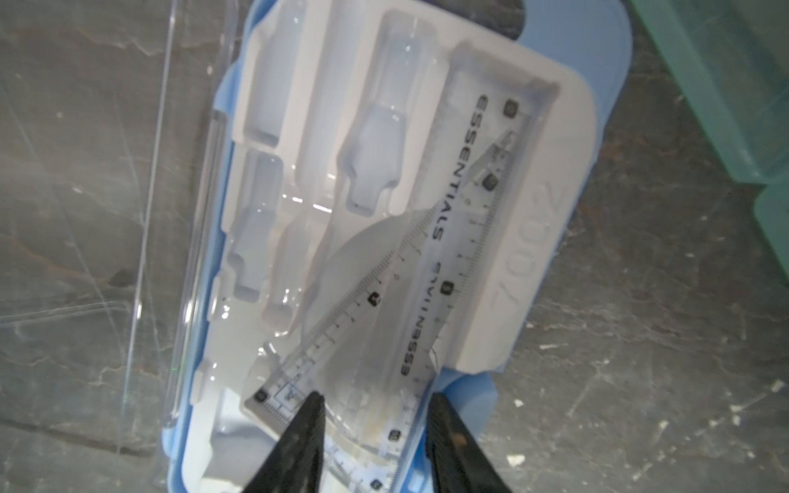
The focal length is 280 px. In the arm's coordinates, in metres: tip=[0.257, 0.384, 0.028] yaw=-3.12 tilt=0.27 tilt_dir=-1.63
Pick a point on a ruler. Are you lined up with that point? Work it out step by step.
Ruler: pixel (374, 445)
Going straight down, the gripper lands at: (381, 398)
Error right in the picture ≈ -0.002 m
Error up in the picture ≈ -0.020 m
Picture right, in the arm's axes = (cos(yaw), sin(yaw)) = (cos(-3.12), sin(-3.12)) = (-1.000, -0.022)
Picture up, in the arm's axes = (-sin(yaw), cos(yaw)) = (0.022, -1.000)
Move = error right × picture right + error up × picture up = -0.002 × (-1.000, -0.022) + (-0.020) × (0.022, -1.000) = (0.002, 0.020) m
Target = tip + move = (0.257, 0.384) + (0.002, 0.020) = (0.259, 0.404) m
Distance to move = √(0.002² + 0.020²) = 0.02010 m
Lined up (within 0.02 m)? 0.02010 ≥ 0.02, so no
